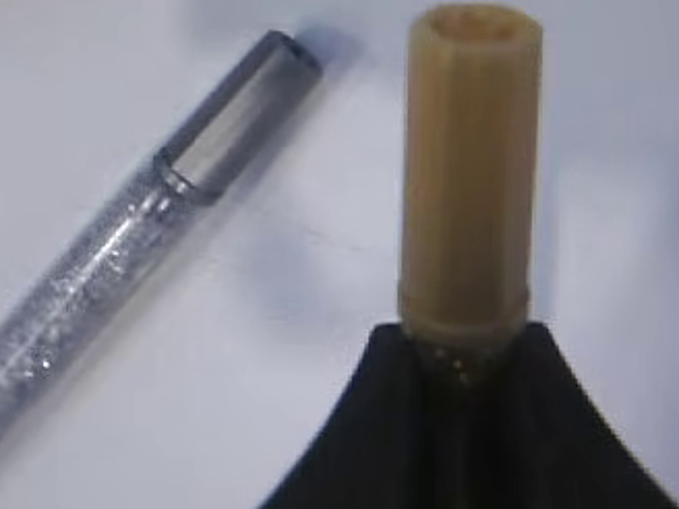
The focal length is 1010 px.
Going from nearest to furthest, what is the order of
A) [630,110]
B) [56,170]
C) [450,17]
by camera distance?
1. [450,17]
2. [630,110]
3. [56,170]

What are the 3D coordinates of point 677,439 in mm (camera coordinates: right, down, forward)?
(65, 36, 195)

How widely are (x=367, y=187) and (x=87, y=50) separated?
5.8 cm

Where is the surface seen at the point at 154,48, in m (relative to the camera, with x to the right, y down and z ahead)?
(-0.034, -0.038, 0.192)

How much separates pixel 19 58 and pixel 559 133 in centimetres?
10.2

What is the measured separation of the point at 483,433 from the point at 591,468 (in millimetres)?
24

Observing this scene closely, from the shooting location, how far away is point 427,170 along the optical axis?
0.096 meters

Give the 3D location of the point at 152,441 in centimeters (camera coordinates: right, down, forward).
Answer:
(-3.6, 3.7, 21.4)

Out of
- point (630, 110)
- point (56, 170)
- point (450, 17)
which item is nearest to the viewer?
point (450, 17)

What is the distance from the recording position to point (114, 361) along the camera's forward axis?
21.1cm

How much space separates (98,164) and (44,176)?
0.011 meters

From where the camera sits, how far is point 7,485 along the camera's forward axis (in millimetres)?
222

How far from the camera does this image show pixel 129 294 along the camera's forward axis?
19.8 cm

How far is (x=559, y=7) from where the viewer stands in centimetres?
17.6

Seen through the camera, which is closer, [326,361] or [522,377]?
[522,377]

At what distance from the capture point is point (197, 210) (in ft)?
0.622

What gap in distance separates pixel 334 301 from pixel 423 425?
0.329 feet

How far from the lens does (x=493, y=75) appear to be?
0.089 metres

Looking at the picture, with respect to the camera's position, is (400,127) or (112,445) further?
(112,445)

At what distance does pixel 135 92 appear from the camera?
0.639 feet

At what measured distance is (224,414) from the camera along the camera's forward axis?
210mm

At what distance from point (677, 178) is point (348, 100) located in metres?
0.063

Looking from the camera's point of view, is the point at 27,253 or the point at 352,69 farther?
the point at 27,253
